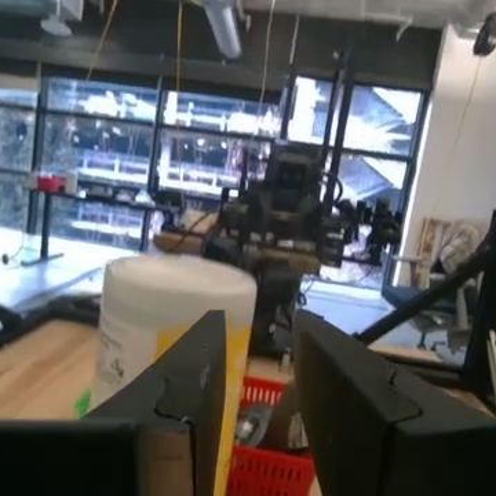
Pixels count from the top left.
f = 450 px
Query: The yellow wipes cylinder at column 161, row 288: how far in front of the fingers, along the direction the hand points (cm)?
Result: 15
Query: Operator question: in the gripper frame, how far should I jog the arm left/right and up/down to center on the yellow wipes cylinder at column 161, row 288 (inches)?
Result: left by 2; down by 2
